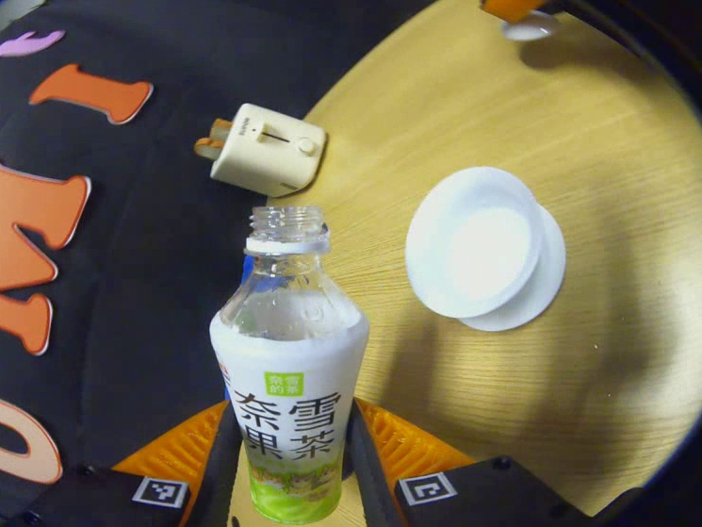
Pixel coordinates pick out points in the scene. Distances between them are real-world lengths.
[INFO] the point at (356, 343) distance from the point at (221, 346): 5 centimetres
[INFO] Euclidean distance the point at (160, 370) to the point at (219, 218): 39 centimetres
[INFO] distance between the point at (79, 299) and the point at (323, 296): 55 centimetres
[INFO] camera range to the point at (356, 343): 10 centimetres
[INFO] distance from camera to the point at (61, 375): 31 centimetres
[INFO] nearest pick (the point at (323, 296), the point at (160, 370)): the point at (323, 296)
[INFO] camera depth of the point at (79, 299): 38 centimetres
